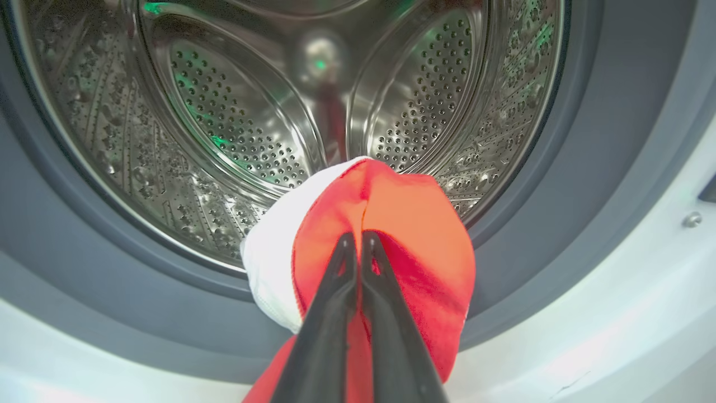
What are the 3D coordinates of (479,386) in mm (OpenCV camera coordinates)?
(83, 117, 186)

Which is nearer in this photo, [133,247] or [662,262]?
[662,262]

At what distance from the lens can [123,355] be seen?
0.151 m

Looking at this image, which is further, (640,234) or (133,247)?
(133,247)

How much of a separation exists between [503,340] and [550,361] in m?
0.032

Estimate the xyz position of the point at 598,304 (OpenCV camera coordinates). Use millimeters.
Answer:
(136, 50, 151)

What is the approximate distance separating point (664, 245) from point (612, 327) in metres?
0.053

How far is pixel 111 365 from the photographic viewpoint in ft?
0.515

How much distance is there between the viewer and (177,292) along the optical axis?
0.618 feet

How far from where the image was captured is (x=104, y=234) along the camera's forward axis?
7.40 inches

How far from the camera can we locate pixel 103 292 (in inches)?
6.16

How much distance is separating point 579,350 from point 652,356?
0.063 m

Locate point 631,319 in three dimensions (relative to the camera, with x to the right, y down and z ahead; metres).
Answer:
(0.151, 0.057, 0.145)

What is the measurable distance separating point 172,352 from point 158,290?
46 millimetres

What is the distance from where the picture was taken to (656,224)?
0.126 metres

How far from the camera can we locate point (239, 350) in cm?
16.9

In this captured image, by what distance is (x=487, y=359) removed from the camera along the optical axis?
7.01 inches

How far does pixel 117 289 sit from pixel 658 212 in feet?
0.981

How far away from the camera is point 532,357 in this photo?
0.559ft

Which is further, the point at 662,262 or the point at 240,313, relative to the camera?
the point at 240,313

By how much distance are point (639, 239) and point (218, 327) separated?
245 millimetres
